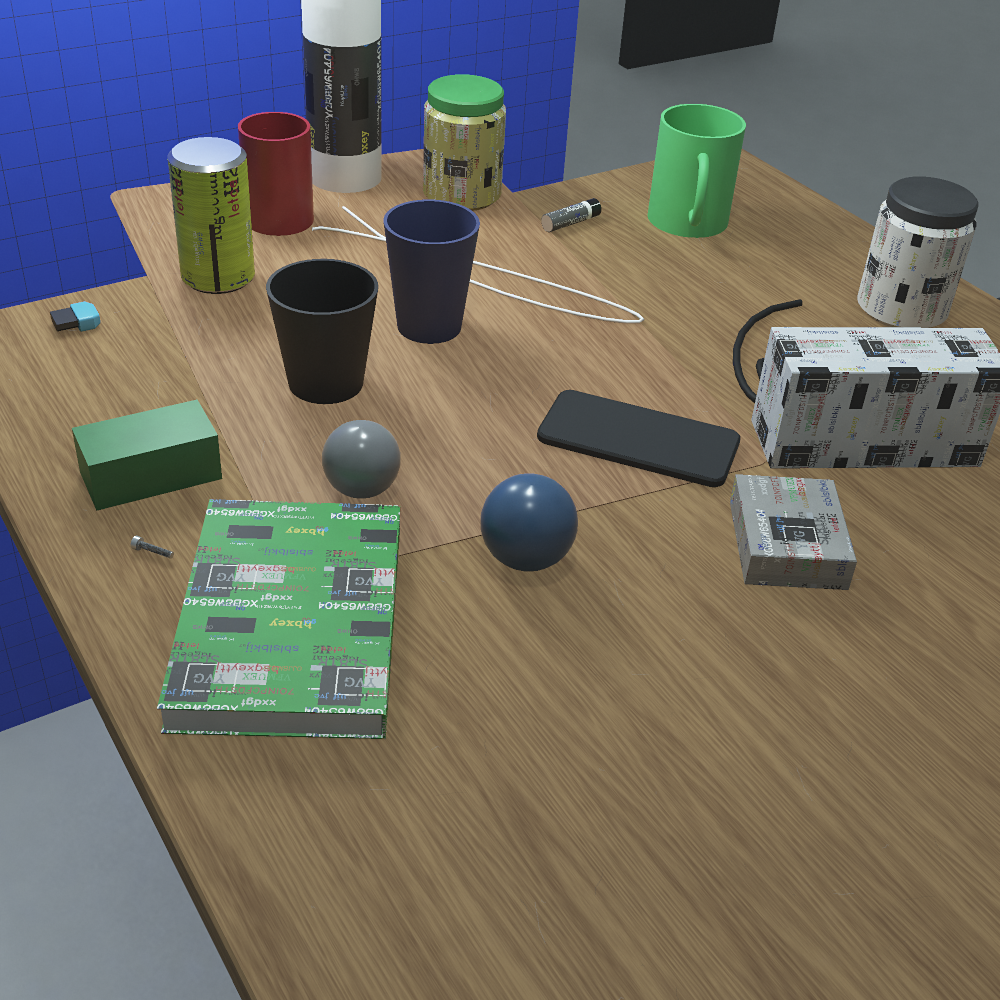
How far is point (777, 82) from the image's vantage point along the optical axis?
3.96 meters

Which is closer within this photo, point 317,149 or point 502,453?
point 502,453

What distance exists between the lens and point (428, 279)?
1070 mm

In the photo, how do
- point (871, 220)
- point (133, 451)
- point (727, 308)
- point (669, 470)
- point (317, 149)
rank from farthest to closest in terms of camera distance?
point (871, 220)
point (317, 149)
point (727, 308)
point (669, 470)
point (133, 451)

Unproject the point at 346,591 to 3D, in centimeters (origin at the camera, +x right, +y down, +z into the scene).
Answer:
(-9.9, 5.9, 84.0)

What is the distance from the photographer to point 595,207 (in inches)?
51.44

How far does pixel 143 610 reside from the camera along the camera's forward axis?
849 mm

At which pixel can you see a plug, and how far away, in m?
[76,317], 1.101 m

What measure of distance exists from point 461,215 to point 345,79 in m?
0.26

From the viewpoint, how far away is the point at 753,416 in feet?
3.44

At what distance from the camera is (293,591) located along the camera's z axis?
32.95 inches

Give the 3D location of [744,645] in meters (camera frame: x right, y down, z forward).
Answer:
(0.160, 0.095, 0.854)

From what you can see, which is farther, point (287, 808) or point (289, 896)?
point (287, 808)

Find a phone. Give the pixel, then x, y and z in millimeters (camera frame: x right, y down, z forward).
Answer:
(640, 437), at (109, -49, 1013)

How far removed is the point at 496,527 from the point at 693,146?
55.2 centimetres

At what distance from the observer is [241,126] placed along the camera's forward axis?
1.22 metres

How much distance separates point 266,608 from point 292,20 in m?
0.90

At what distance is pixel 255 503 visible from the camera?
0.90 metres

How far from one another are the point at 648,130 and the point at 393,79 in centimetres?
216.7
